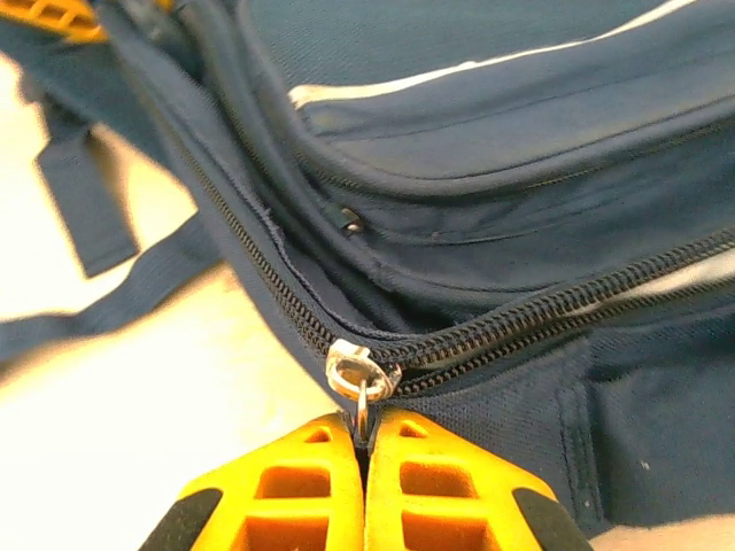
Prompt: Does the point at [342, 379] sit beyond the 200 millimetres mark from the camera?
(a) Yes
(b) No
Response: (b)

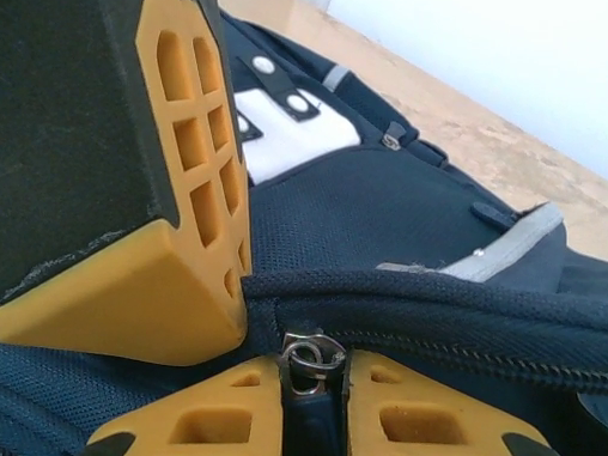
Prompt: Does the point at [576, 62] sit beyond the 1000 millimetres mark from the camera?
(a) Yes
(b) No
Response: (b)

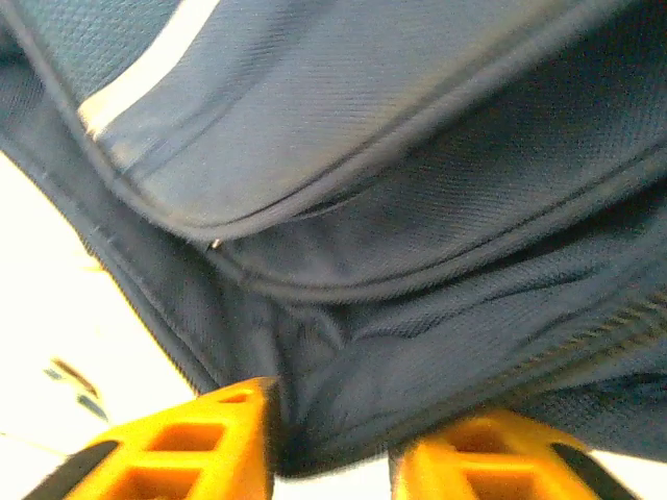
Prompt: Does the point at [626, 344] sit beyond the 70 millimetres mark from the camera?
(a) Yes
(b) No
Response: (b)

